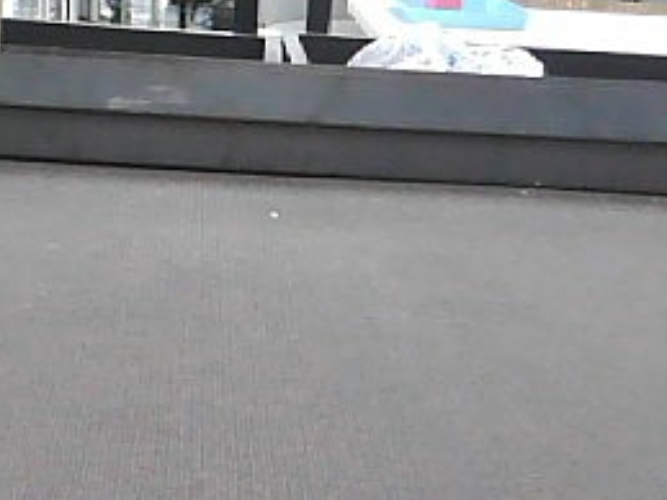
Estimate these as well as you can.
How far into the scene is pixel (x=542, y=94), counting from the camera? about 96.5 centimeters
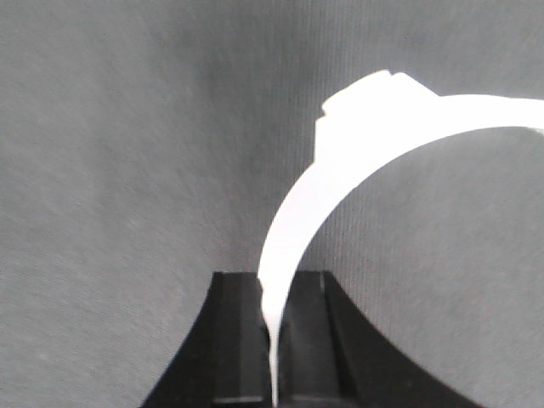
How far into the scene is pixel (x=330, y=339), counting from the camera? about 9.0 centimeters
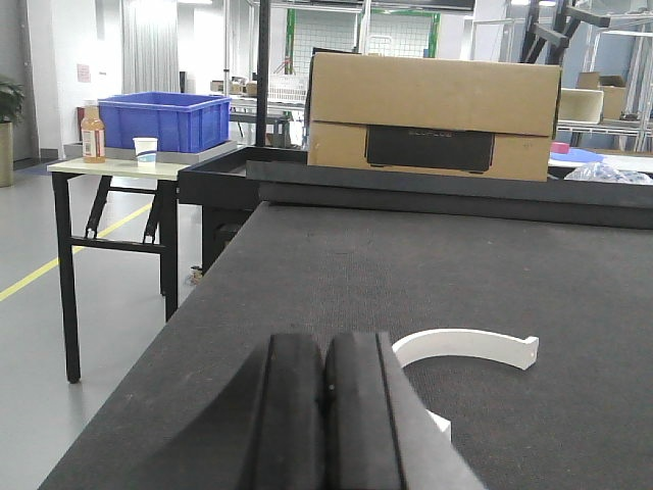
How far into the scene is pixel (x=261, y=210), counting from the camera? about 94.7 centimeters
